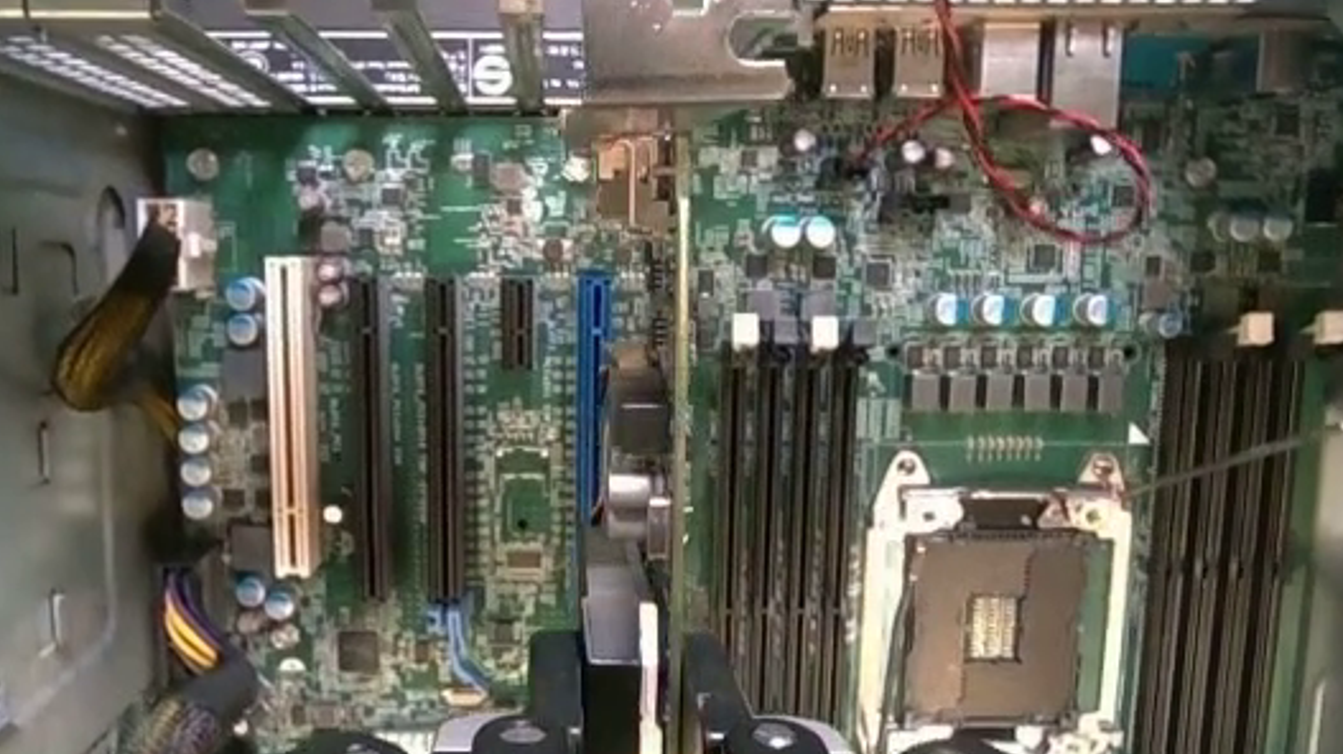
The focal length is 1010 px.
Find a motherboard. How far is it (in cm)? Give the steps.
Location: (962, 513)
Endpoints: (179, 398), (1318, 429)
Apparent span = √((1318 − 179)² + (429 − 398)²) = 1139 px
Real span ≈ 31.7 cm
Depth = focal length × real span / apparent span = 1010 × 31.7 / 1139 = 28.1 cm
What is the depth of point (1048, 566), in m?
0.282
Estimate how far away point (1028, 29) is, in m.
0.237
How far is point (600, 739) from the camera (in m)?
0.138
